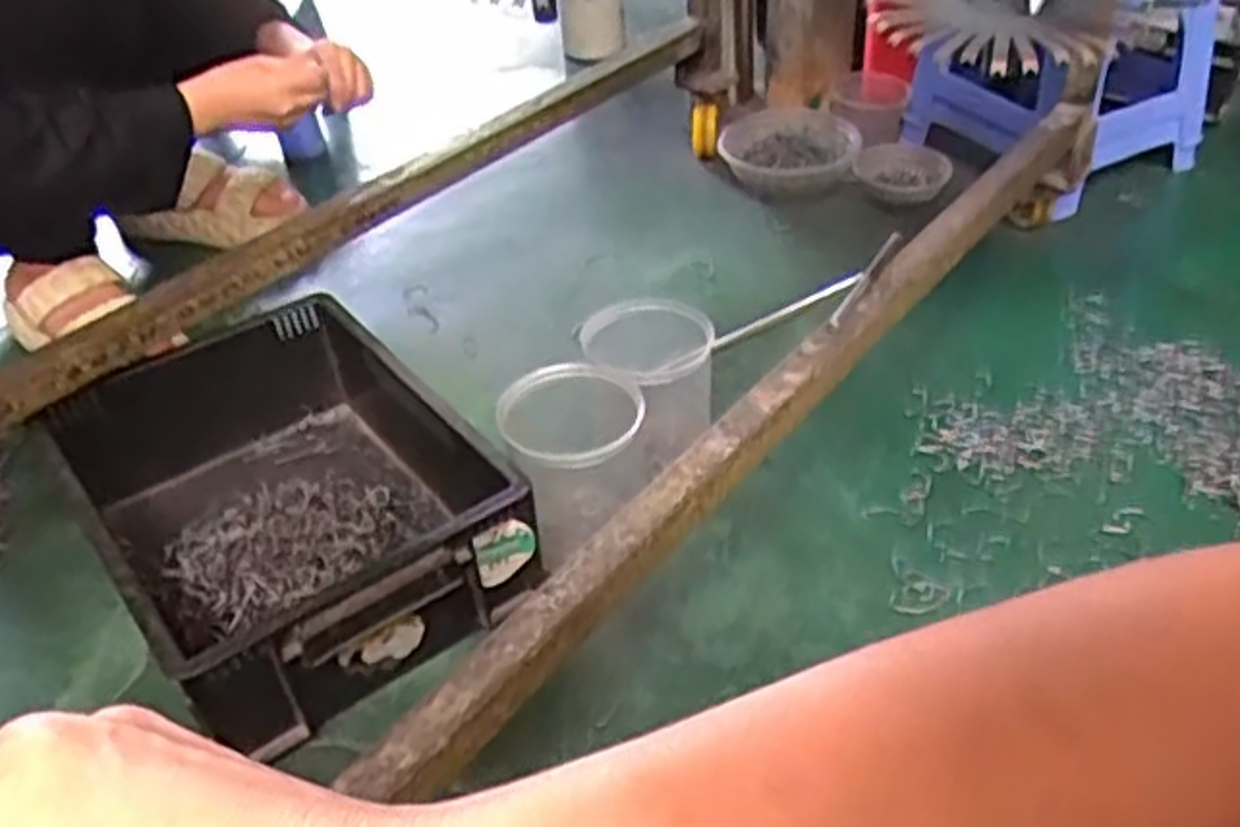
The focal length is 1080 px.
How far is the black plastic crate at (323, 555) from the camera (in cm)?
81.6
